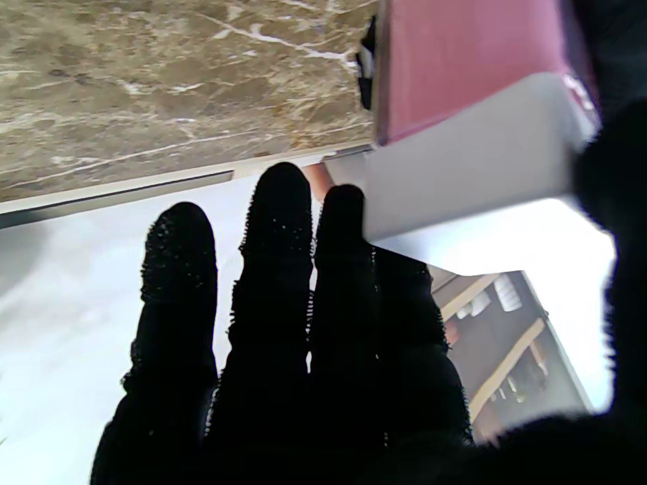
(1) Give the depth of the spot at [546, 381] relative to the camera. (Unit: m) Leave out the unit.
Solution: 1.042
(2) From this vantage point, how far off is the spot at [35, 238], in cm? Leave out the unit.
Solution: 51.5
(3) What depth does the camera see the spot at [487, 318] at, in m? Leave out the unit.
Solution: 0.956
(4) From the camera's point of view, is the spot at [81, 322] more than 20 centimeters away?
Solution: Yes
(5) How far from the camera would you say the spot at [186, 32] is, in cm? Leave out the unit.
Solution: 29.5
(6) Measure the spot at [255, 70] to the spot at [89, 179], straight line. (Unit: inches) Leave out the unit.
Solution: 10.1
